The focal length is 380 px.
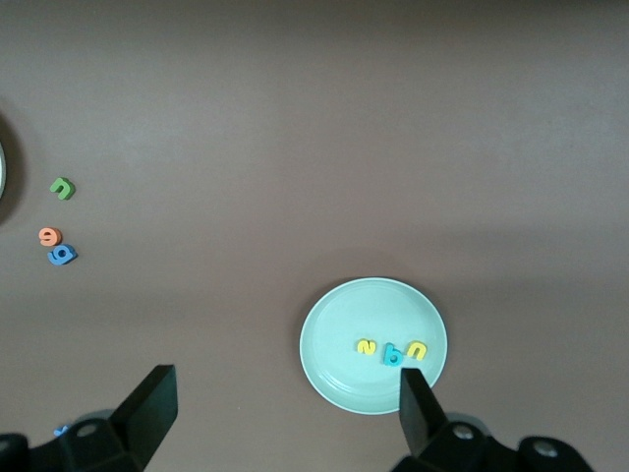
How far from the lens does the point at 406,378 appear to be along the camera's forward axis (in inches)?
5.41

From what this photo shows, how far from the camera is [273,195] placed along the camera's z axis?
1.658 ft

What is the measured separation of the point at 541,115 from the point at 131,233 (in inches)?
22.12

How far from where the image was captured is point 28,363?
0.56 metres

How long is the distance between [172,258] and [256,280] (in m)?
0.12

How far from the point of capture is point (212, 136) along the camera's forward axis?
19.50 inches

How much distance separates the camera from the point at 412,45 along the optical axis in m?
0.47

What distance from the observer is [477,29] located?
1.522 ft

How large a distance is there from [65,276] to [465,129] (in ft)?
1.91

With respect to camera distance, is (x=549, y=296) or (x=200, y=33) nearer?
(x=200, y=33)

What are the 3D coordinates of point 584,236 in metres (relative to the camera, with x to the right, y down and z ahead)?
(0.356, -0.001, 0.501)

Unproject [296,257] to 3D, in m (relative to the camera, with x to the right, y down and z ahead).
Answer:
(-0.028, 0.027, 0.518)

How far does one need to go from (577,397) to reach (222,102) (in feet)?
2.10

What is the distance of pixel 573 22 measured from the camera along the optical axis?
45.9 centimetres

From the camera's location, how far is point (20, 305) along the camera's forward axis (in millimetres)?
546

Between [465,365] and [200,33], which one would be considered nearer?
[200,33]

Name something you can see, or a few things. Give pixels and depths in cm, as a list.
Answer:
- beige-white plate (2, 182): 49.7 cm
